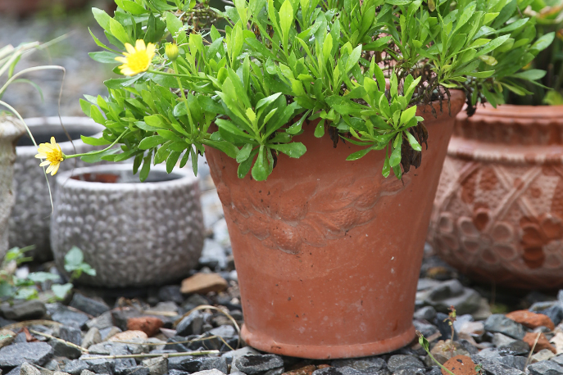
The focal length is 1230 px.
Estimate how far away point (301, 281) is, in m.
1.151
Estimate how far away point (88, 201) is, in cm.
135.2
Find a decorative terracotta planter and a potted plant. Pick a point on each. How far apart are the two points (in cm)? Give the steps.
Decorative terracotta planter: pixel (331, 246), depth ≈ 114.1 cm
Potted plant: pixel (324, 96), depth ≈ 106.0 cm
Difference across the image ≈ 13.9 cm
Depth difference = 114.1 - 106.0 = 8.1 cm
Distance = sqrt(difference across the image^2 + depth difference^2) = sqrt(13.9^2 + 8.1^2) = 16.1 cm
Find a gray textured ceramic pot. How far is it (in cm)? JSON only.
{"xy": [128, 223], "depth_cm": 134.9}
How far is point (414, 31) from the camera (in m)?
1.094
